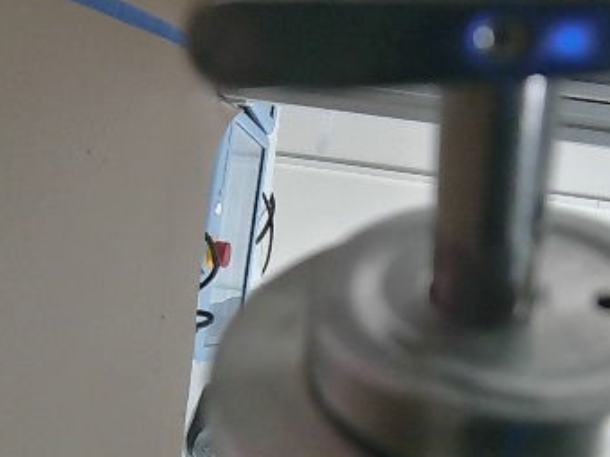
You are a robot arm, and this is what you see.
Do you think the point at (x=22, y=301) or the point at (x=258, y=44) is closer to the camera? The point at (x=258, y=44)
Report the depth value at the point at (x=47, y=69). Roughly 38.4 centimeters
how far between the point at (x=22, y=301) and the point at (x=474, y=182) Roughly 32.2 centimeters
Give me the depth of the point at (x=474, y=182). Roughly 10.7 centimeters
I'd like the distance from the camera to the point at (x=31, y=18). Roughly 36.5 centimeters
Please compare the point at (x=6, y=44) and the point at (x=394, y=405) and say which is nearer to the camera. The point at (x=394, y=405)
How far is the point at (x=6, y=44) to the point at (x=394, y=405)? Roughly 29.4 centimeters
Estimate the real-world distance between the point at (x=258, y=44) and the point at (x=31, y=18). Roughly 29.7 centimeters
